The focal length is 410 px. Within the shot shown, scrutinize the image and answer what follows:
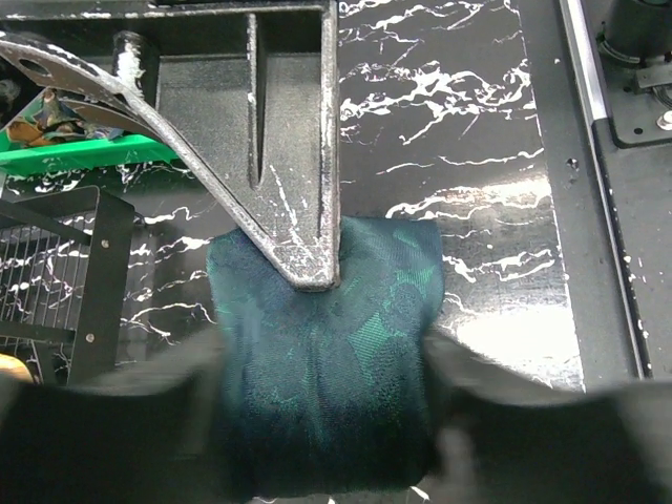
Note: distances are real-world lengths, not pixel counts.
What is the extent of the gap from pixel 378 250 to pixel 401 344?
0.026 meters

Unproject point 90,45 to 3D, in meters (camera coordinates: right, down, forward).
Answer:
(-0.075, -0.064, 0.124)

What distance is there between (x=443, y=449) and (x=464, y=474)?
0.011 m

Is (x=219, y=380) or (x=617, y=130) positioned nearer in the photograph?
(x=219, y=380)

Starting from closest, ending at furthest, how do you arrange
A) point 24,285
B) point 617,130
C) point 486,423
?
point 486,423 < point 617,130 < point 24,285

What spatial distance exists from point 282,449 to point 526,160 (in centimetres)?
34.4

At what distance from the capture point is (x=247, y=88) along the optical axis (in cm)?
12.6

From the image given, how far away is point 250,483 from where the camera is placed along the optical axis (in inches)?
3.96

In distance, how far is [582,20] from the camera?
37.6 cm

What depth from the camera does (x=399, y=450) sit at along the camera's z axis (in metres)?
0.096

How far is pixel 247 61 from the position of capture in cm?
12.8

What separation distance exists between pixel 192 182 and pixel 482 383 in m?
0.454

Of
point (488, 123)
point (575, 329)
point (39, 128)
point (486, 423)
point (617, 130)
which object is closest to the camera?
point (486, 423)

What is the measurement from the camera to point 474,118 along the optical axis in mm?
384

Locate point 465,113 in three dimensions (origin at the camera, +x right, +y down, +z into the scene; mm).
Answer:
(122, -135, 389)

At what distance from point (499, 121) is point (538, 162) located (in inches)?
2.13

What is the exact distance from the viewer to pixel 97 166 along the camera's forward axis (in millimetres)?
520

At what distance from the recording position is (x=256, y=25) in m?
0.116

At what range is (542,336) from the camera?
1.035ft

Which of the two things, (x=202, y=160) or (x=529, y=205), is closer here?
(x=202, y=160)

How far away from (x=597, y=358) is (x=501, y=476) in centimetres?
29.4

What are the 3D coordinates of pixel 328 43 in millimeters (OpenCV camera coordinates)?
(-3, -60, 115)

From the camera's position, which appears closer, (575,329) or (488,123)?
(575,329)
